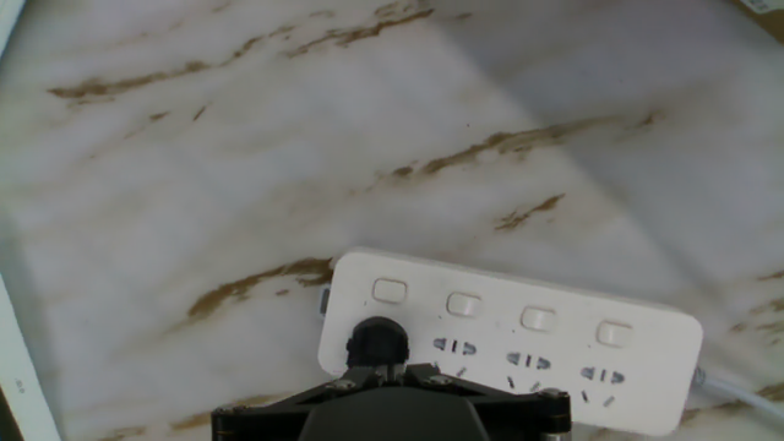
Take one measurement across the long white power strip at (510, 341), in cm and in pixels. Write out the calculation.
Real size ≈ 20.3 cm
Endpoints: (328, 306), (691, 377)
Size in the image = √((691 − 328)² + (377 − 306)²) = 370 px
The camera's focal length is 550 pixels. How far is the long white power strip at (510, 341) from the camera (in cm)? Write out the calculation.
Distance from the camera = focal length × real size ÷ size in the image = 550 × 20.3 ÷ 370 = 30.2 cm
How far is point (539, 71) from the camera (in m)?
0.318
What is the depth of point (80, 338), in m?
0.337
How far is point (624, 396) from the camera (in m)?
0.307
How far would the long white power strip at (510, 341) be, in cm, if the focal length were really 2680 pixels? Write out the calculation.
Distance from the camera = focal length × real size ÷ size in the image = 2680 × 20.3 ÷ 370 = 147.0 cm
